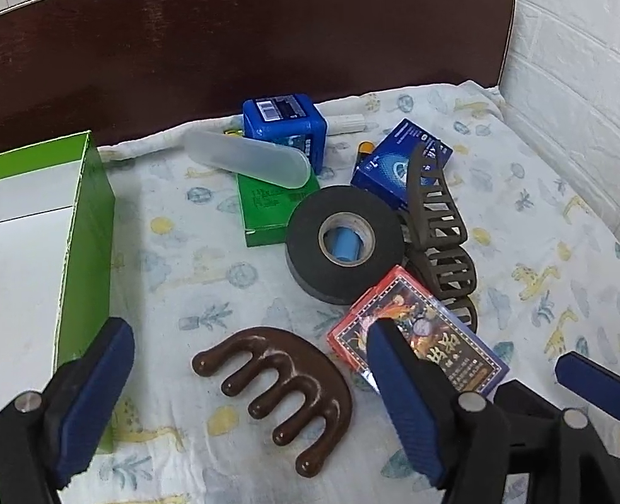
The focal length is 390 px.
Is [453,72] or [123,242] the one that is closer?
[123,242]

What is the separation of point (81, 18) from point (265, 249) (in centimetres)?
22.3

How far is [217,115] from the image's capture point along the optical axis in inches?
12.62

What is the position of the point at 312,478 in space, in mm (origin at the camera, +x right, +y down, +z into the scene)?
(5, 114, 172)

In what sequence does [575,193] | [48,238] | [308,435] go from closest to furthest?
1. [308,435]
2. [48,238]
3. [575,193]

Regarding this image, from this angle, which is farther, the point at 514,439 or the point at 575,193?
the point at 575,193

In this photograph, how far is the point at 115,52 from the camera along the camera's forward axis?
0.789 feet

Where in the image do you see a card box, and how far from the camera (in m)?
(443, 347), 0.191 m

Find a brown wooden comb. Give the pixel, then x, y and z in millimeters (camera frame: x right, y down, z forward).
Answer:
(282,395), at (-13, 75, 193)

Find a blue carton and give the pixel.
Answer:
(398, 161)

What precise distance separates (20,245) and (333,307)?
9.66 inches

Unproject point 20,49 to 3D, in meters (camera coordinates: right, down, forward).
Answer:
(-0.214, -0.151, 0.200)

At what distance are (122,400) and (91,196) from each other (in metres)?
0.130

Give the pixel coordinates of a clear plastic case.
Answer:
[247,158]

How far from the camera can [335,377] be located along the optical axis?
0.196m

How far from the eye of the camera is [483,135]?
37.9 cm

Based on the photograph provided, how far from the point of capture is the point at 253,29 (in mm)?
275

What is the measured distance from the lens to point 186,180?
0.303 meters

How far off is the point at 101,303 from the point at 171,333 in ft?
0.155

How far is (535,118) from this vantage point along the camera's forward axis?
1.389 ft

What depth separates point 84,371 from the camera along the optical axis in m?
0.077

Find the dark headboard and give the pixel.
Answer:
[190,45]

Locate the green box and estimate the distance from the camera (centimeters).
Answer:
[86,253], 19.4 centimeters
